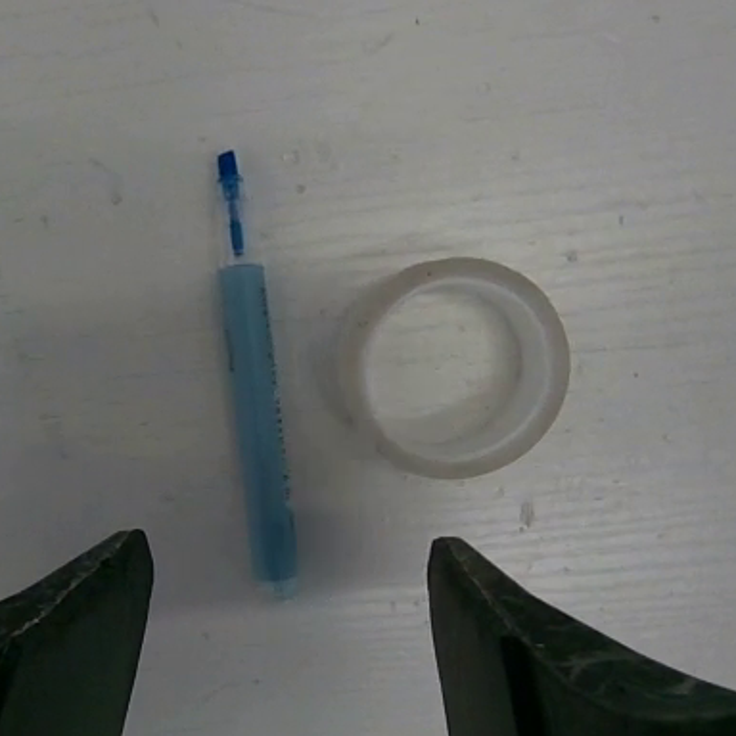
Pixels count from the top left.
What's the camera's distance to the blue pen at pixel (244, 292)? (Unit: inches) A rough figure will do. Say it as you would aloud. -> seven inches
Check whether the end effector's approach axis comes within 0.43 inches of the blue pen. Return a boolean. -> false
